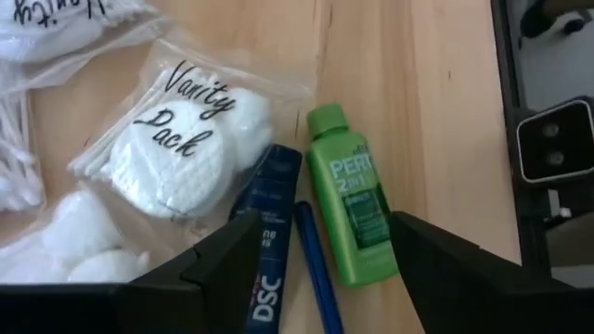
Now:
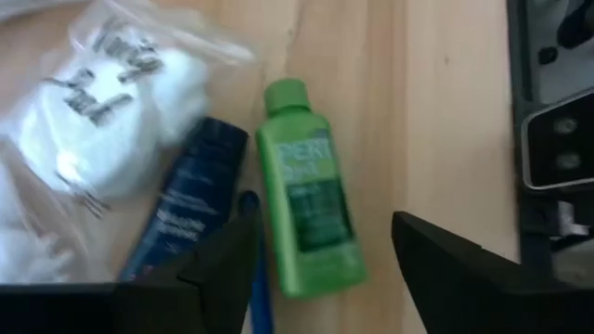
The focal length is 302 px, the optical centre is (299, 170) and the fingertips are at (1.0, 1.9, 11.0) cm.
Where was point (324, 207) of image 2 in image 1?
[373, 211]
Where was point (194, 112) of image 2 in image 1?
[263, 141]
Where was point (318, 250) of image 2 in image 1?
[372, 247]
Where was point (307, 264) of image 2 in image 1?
[363, 260]
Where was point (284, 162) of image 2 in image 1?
[337, 177]
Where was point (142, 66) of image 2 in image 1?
[218, 105]
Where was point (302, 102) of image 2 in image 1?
[343, 123]
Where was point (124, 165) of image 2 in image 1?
[211, 189]
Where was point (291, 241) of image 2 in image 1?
[349, 241]
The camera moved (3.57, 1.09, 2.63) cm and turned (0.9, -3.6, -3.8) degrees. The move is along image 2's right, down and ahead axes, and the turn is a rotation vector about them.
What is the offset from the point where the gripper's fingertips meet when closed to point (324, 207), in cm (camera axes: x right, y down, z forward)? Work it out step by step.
In image 1: (373, 211)
Lens distortion: small
Corrected for the turn = (373, 211) rotated by (-0.9, 3.6, 3.8) degrees = (391, 222)
Disparity in x = 391 − 324 = 67 px
Pixels from centre = 391 − 299 = 92 px
Depth = (focal length × move right − pixels from centre × move ahead) / disparity = (302 × 3.57 − 92 × 2.63) / 67 = (1078.14 − 241.96) / 67 = 836.18 / 67 = 12.5 cm
Right of the camera = (x − centre x) × depth / focal length = (324 − 299) × 12.5 / 302 = 1.0 cm
Down from the camera = (y − centre y) × depth / focal length = (207 − 170) × 12.5 / 302 = 1.5 cm
Offset = (right, down, depth) − fingertips = (1.0, 1.5, 12.5) − (1.0, 1.9, 11.0) = (0.0, -0.4, 1.5) cm
Between the fingers? no
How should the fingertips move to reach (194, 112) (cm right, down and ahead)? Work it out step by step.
In image 1: (263, 141)
Lens distortion: small
Corrected for the turn = (263, 141) rotated by (-0.9, 3.6, 3.8) degrees = (284, 144)
Disparity in x = 284 − 194 = 90 px
Pixels from centre = 284 − 299 = -15 px
Depth = (focal length × move right − pixels from centre × move ahead) / disparity = (302 × 3.57 − (-15) × 2.63) / 90 = (1078.14 − (-39.45)) / 90 = 1117.59 / 90 = 12.4 cm
Right of the camera = (x − centre x) × depth / focal length = (194 − 299) × 12.4 / 302 = -4.3 cm
Down from the camera = (y − centre y) × depth / focal length = (112 − 170) × 12.4 / 302 = -2.4 cm
Offset = (right, down, depth) − fingertips = (-4.3, -2.4, 12.4) − (1.0, 1.9, 11.0) = (-5.3, -4.3, 1.4) cm
Between the fingers? no
